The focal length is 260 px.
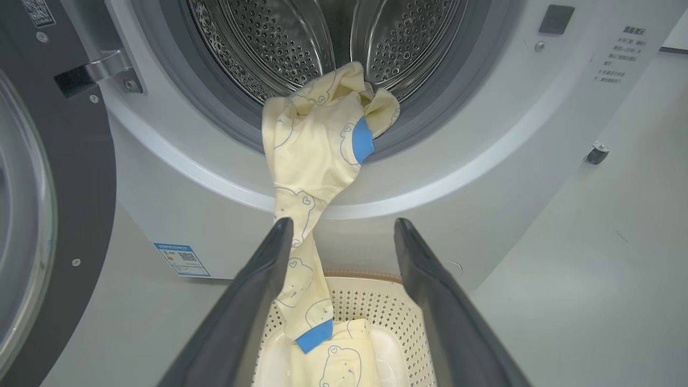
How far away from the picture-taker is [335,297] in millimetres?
417

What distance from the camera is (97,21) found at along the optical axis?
21.4 centimetres

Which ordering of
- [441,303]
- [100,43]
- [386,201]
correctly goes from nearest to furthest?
1. [441,303]
2. [100,43]
3. [386,201]

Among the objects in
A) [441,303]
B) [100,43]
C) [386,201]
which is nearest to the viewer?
[441,303]

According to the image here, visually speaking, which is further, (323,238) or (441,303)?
(323,238)

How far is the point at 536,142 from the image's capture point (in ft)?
0.877

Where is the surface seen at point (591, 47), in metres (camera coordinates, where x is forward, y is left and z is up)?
(0.209, -0.209, 0.118)

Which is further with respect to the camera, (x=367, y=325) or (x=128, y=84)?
(x=367, y=325)

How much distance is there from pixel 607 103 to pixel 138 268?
76.5 cm

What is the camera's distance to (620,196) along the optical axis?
0.734 m

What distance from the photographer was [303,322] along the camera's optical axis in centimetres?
38.8

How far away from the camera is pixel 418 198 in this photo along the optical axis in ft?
1.098

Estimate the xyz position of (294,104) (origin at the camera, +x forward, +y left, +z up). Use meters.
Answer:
(0.335, 0.063, 0.105)

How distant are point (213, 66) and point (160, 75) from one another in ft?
0.227

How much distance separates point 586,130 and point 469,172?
0.389 ft

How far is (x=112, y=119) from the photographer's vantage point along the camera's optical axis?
268 millimetres

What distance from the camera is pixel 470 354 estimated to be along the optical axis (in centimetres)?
5.6

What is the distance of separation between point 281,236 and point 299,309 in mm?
329

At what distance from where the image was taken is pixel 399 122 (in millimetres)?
290

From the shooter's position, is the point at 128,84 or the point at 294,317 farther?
the point at 294,317

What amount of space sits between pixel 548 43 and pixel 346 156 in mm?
211

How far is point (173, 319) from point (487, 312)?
58.3 centimetres

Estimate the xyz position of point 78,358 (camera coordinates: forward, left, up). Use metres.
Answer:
(0.407, 0.449, -0.291)
